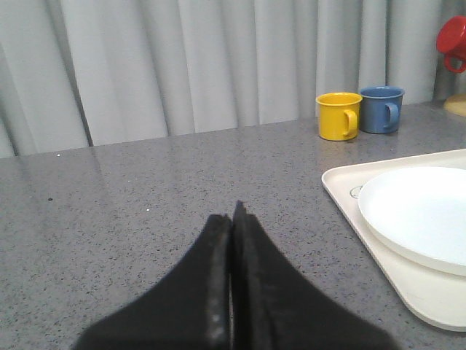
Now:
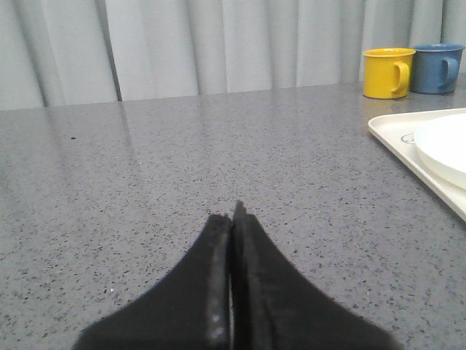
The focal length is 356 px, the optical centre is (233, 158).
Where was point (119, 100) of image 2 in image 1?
[90, 144]
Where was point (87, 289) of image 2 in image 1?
out of view
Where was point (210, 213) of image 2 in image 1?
hidden
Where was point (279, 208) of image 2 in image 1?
hidden
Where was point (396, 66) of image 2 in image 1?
[345, 114]
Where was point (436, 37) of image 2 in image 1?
[382, 77]
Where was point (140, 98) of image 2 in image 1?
[110, 140]
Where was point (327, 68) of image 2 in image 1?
[286, 106]
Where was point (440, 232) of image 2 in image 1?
[377, 301]
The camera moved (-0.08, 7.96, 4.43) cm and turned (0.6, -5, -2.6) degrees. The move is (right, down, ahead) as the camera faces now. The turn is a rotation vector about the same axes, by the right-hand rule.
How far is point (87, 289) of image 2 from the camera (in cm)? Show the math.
In image 1: out of view, so can't triangulate
Depth: about 22.7 cm
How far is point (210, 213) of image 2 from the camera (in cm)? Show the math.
In image 1: hidden, so can't triangulate
Depth: about 29.9 cm
